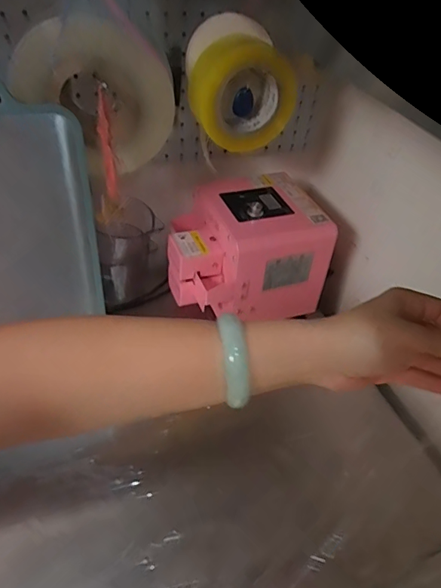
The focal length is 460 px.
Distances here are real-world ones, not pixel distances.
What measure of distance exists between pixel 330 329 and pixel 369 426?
1.437 feet

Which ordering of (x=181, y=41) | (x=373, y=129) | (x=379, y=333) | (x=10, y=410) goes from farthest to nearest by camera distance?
(x=373, y=129) > (x=181, y=41) > (x=379, y=333) > (x=10, y=410)

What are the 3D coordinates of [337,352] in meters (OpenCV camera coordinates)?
(0.075, 0.037, 0.297)

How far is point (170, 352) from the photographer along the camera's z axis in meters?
0.291

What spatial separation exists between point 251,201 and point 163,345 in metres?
0.451

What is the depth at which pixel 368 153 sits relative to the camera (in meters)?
0.748

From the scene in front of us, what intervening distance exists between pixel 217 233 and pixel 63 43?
0.317m

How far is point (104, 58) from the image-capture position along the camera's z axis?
1.613 ft

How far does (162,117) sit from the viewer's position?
1.797 ft

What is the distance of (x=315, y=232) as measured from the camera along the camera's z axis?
680 mm

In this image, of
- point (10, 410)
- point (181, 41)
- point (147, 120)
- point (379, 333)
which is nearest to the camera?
point (10, 410)

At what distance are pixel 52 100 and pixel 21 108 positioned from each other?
0.034m

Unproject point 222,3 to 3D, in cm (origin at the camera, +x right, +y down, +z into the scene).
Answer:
(0.3, -39.1, 62.2)

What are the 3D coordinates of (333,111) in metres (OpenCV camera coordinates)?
(0.194, -0.312, 0.794)

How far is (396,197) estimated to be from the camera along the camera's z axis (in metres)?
0.716

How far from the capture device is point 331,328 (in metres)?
0.295

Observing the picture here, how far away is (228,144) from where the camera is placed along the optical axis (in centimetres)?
59.9

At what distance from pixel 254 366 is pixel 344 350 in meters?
0.058

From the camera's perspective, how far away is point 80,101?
650 mm

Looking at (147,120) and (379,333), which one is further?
(147,120)

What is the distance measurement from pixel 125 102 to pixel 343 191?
0.435 metres

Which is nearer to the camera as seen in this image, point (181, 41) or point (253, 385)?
point (253, 385)

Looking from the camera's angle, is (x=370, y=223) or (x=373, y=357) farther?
(x=370, y=223)
